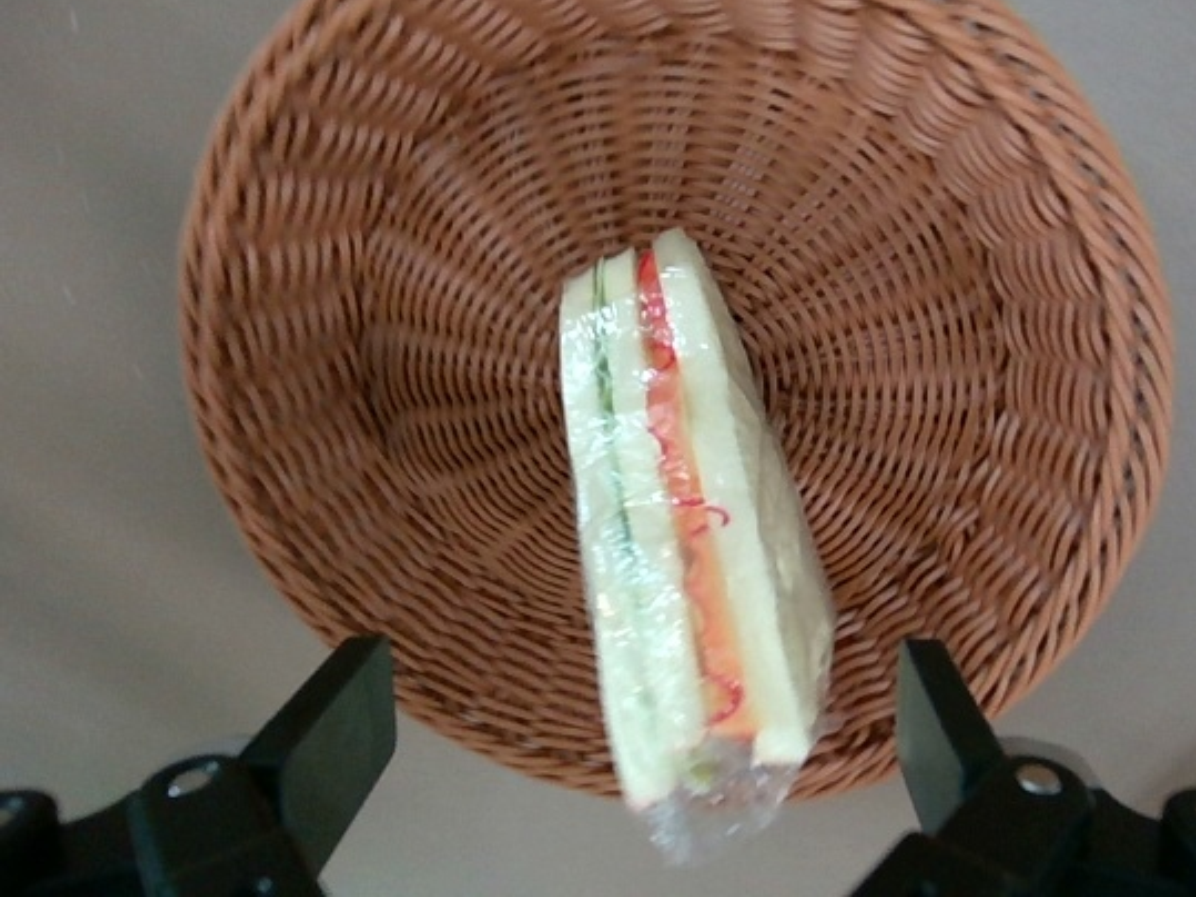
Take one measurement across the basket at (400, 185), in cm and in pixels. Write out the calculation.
True size ~ 28.3 cm
Edge pixels: (180, 324), (1169, 336)
Size in the image = sqrt((1169 - 180)**2 + (336 - 324)**2) = 989 px
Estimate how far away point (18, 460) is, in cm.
34.6
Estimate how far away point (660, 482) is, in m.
0.227
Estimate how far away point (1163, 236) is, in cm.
26.8
